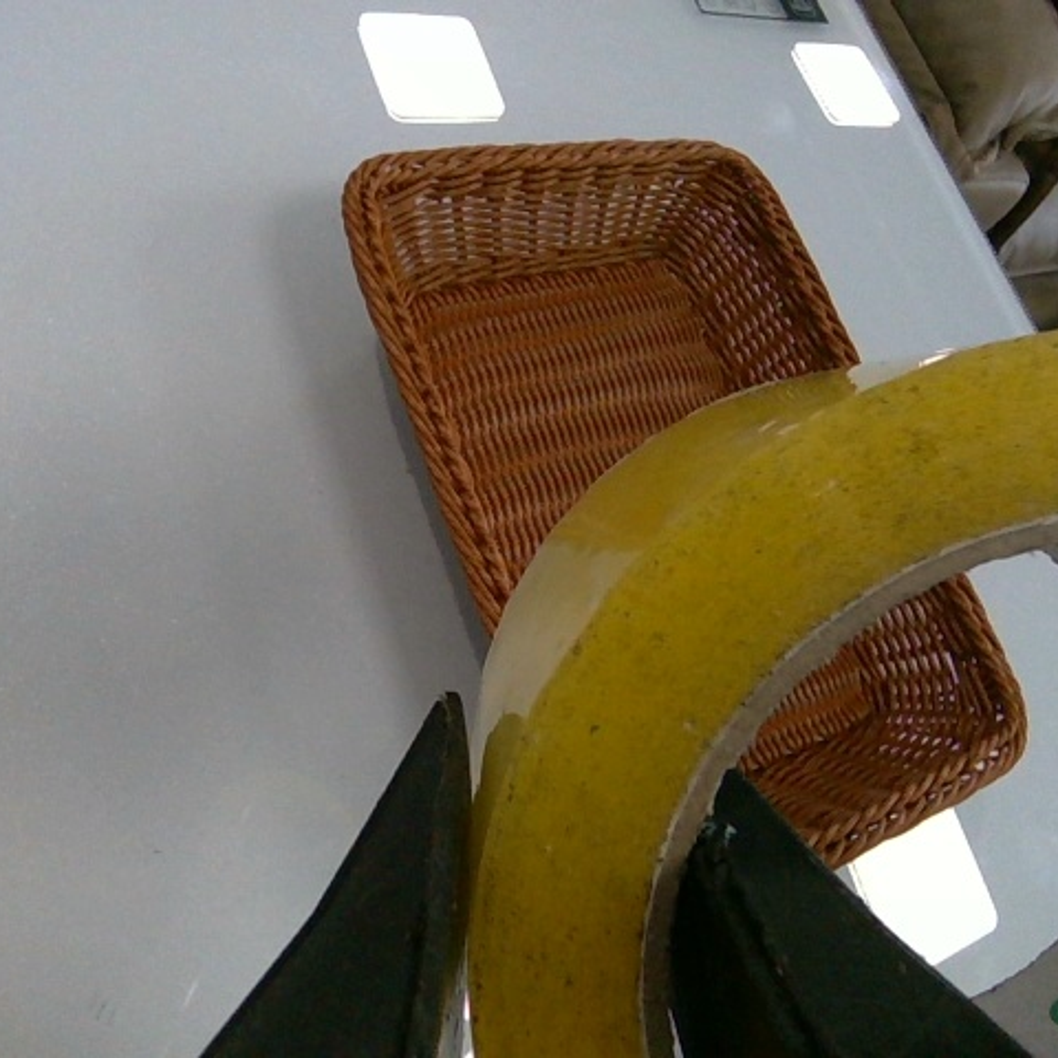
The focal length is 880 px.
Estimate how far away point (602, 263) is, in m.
0.483
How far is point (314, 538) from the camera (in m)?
0.381
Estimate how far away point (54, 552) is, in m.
0.344
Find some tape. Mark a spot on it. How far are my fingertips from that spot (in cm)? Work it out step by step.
Where the fingertips would meet: at (543, 726), depth: about 10.2 cm
Tape: at (823, 497), depth: about 7.1 cm
Forward = object depth - fingertip depth = 7.1 - 10.2 = -3.1 cm
Right of the fingertips: about 2.0 cm
Down from the fingertips: about -2.5 cm
Distance = sqrt(forward^2 + right^2 + down^2) = sqrt((-3.1)^2 + 2.0^2 + (-2.5)^2) = 4.5 cm
